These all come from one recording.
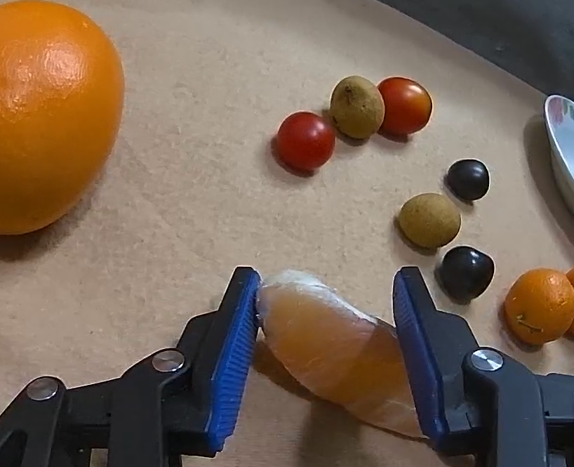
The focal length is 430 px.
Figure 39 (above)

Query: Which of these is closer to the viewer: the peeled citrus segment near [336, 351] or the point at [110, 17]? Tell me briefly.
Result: The peeled citrus segment near [336, 351] is nearer the lens.
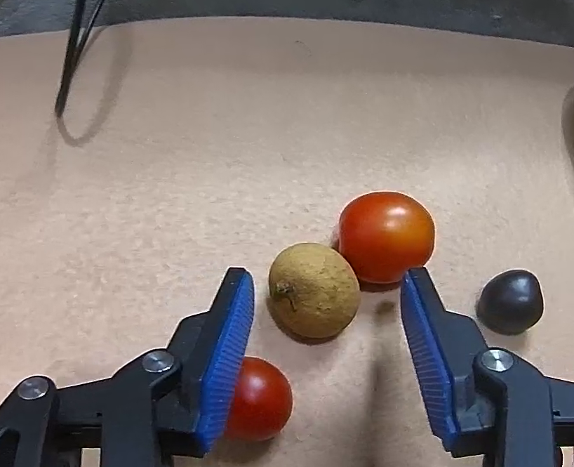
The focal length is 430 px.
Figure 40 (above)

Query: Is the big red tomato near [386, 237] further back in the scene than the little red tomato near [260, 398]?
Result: yes
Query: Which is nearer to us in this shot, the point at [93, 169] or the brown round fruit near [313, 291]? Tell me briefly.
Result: The brown round fruit near [313, 291] is in front.
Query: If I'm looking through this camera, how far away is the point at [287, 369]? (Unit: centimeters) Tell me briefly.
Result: 13.1 centimetres or so.
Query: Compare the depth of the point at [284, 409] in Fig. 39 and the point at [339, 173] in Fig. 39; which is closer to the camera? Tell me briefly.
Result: Closer: the point at [284, 409] in Fig. 39
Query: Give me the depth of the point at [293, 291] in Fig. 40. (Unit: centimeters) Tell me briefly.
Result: I'd say 12.3 centimetres.
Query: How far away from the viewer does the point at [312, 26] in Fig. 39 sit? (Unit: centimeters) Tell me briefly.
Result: 24.5 centimetres.
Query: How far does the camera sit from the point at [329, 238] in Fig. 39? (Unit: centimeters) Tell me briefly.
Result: It's about 17.2 centimetres away.
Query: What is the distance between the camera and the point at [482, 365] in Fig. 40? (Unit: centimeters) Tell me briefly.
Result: 7.6 centimetres.
